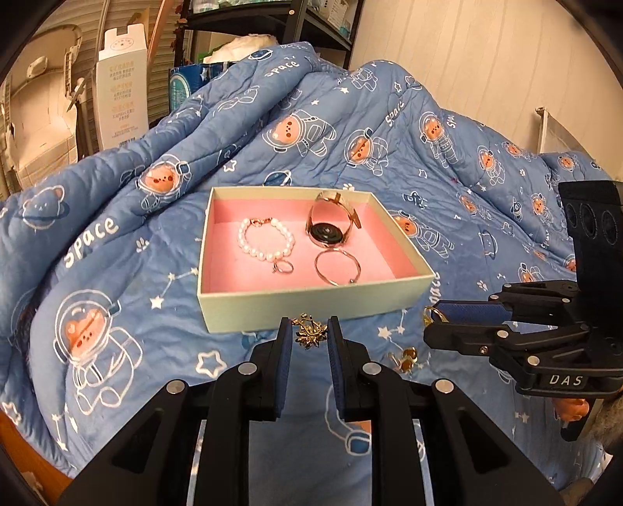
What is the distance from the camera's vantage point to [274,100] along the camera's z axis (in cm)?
32.3

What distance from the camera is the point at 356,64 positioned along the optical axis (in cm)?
100.6

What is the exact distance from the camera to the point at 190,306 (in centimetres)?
18.1

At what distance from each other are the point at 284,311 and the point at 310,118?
300mm

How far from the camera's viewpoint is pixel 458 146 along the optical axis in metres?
0.443

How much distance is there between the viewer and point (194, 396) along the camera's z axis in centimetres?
6.8

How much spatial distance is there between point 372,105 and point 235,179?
276 millimetres

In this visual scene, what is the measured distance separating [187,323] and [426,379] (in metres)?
0.208

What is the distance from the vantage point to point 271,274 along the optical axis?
231mm

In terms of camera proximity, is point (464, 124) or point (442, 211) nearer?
point (442, 211)

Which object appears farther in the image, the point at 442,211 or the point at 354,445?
the point at 442,211

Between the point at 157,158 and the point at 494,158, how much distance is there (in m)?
0.724

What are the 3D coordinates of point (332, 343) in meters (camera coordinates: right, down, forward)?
(0.009, 0.035, 0.099)

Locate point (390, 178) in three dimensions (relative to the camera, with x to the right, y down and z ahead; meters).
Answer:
(0.152, -0.162, 0.425)

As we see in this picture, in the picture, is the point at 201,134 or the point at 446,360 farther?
the point at 201,134

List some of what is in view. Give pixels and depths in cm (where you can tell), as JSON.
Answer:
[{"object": "small gold flower-shaped ornament", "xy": [309, 333], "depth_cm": 12.1}, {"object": "space-print quilt", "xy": [117, 271], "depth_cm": 17.2}, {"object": "tall white carton", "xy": [121, 89]}, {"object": "pearl bracelet", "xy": [264, 241]}, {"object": "thin bangle", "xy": [337, 267]}, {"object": "small ring charm", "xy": [285, 267]}]

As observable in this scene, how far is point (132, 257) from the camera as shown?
19.4cm

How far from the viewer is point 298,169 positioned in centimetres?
36.6
